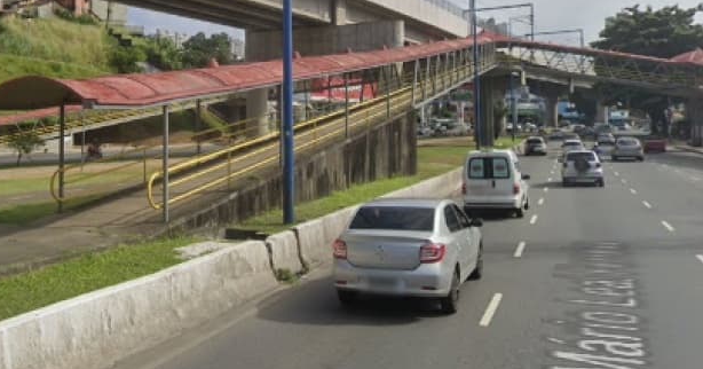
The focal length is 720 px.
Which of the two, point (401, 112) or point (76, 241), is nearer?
point (76, 241)

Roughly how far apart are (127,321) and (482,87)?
2582 inches

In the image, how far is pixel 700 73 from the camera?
2500 inches

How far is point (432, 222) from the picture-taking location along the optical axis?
33.0 feet

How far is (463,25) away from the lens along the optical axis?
69.9 metres

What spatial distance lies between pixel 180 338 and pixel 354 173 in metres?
15.9

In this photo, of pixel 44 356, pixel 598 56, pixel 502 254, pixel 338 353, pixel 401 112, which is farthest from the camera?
pixel 598 56

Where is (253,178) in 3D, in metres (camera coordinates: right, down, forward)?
(-2.33, -0.15, 17.12)

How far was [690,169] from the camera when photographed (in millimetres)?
42490

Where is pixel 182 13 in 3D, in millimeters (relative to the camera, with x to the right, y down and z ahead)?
(-10934, -11076, 46549)

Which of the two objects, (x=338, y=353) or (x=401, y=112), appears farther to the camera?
(x=401, y=112)

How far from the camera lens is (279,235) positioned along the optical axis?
40.8 ft

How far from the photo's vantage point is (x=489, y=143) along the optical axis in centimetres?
6392

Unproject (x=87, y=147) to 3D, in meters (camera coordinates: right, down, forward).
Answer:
(-17.27, -2.44, 46.88)

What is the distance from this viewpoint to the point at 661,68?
75.1 m

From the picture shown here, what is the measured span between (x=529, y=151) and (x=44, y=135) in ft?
121

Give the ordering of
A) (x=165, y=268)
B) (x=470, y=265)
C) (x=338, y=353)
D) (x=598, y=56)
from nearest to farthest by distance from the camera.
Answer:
(x=338, y=353) < (x=165, y=268) < (x=470, y=265) < (x=598, y=56)

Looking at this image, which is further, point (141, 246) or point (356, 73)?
point (356, 73)

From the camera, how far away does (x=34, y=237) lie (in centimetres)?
1294

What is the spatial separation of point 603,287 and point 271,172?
28.9 feet

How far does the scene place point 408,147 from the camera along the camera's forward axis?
1183 inches

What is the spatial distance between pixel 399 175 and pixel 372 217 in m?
18.7

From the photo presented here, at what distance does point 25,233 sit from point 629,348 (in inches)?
422
